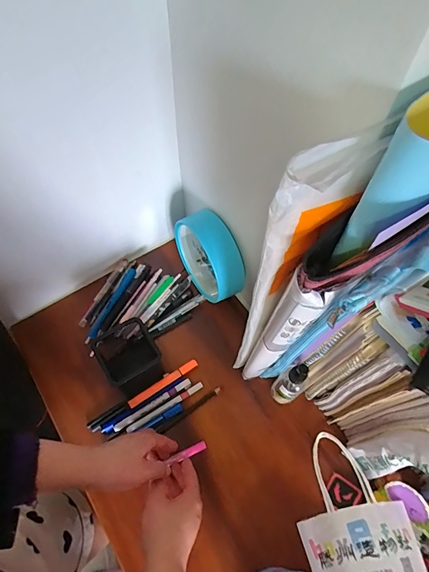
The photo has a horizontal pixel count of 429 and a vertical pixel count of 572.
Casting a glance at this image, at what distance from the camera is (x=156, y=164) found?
57.4 cm

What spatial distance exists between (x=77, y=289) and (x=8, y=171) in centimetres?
26.2

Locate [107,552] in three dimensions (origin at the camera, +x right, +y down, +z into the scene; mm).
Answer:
(-338, 842, 1149)

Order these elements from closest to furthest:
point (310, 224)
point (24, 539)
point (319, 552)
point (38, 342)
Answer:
1. point (310, 224)
2. point (319, 552)
3. point (24, 539)
4. point (38, 342)

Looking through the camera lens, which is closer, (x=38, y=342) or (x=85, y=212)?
(x=85, y=212)

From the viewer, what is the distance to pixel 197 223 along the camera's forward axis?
1.969 feet

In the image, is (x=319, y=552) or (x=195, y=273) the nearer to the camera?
(x=319, y=552)

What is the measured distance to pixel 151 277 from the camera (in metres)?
0.668

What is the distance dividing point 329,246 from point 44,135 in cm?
36.0

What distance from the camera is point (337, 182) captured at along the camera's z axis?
0.261m

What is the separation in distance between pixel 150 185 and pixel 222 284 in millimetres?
202

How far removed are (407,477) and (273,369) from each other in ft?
0.825

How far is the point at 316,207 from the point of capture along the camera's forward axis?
27.0cm

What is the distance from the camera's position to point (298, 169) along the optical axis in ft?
0.813

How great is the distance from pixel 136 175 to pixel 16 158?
17.1 cm

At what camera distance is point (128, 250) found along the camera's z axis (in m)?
0.686

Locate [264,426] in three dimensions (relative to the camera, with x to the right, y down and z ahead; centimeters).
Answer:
(7.8, 21.6, 56.1)

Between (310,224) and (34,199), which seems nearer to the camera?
(310,224)

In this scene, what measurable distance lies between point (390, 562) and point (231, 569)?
19.7 centimetres

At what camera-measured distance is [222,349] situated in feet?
2.034

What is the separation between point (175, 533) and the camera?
0.390 metres

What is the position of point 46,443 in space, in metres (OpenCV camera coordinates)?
(-0.179, 0.168, 0.388)

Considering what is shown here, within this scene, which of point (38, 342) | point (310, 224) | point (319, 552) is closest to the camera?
point (310, 224)
